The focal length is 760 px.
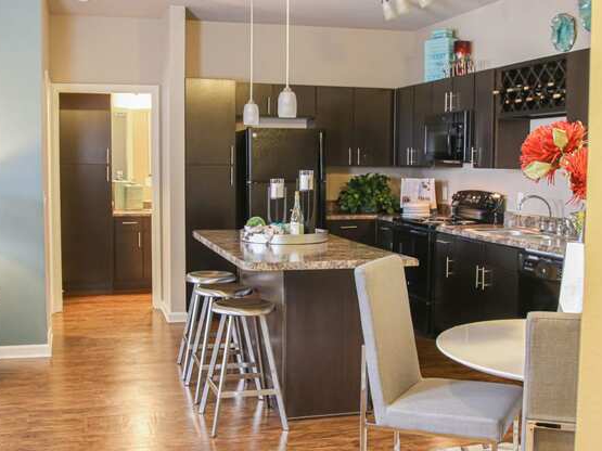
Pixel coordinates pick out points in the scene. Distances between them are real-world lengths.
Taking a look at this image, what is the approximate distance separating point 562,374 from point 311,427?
6.69 ft

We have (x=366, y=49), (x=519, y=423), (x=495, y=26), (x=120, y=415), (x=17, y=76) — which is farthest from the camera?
(x=366, y=49)

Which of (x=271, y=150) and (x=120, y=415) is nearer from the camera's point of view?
(x=120, y=415)

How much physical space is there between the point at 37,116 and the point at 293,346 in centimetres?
253

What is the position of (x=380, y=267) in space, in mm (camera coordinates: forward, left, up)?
(2839, -293, -155)

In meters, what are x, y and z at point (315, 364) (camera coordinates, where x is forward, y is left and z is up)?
(3.97, -0.07, -0.72)

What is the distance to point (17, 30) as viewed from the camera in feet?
16.7

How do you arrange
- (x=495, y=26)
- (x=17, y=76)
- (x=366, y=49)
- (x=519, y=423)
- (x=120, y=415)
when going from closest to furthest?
(x=519, y=423) < (x=120, y=415) < (x=17, y=76) < (x=495, y=26) < (x=366, y=49)

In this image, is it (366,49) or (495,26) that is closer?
(495,26)

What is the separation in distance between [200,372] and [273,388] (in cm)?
51

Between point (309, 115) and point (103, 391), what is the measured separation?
11.2 ft

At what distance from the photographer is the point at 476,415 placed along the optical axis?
2.61 meters

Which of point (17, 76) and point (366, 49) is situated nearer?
point (17, 76)

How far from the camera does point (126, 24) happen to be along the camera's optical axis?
22.4ft

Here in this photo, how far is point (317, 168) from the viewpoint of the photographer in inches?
266

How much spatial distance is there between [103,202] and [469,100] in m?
4.09

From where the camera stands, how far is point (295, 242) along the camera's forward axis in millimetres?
4438

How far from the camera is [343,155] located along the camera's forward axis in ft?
23.3

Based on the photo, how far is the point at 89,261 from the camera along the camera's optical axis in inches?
318

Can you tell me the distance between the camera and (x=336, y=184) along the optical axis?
7.37m

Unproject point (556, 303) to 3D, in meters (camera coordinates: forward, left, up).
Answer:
(4.38, -1.46, -0.44)

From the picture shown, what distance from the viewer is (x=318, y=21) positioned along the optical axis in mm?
6966

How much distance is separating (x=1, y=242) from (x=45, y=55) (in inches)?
60.6
